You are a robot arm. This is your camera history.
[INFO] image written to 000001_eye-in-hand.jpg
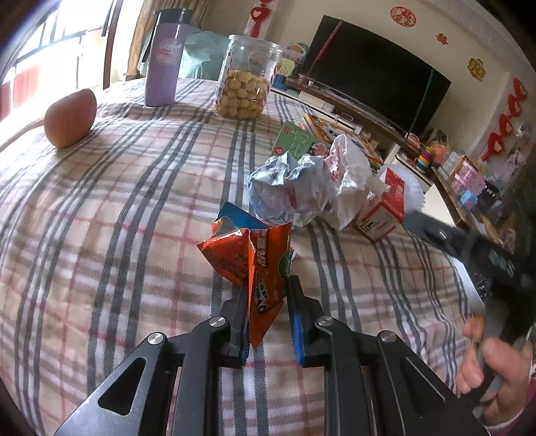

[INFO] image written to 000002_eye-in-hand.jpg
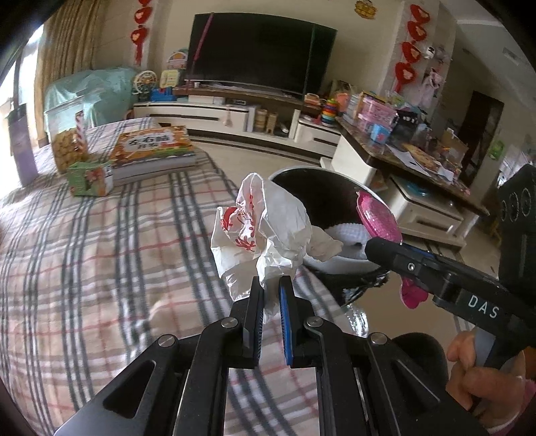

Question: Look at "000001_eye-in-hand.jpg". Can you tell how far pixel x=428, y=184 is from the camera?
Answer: about 126.6 cm

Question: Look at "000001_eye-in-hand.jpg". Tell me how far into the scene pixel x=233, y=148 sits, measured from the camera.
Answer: about 24.6 cm

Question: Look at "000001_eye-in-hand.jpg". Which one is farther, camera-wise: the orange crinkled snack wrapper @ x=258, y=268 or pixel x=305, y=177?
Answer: pixel x=305, y=177

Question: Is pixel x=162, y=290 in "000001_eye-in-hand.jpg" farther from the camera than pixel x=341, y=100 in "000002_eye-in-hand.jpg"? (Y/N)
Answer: N

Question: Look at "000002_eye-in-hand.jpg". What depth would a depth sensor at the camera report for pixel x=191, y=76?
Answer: about 129.1 cm

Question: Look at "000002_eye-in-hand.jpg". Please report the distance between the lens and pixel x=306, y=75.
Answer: about 124.5 cm

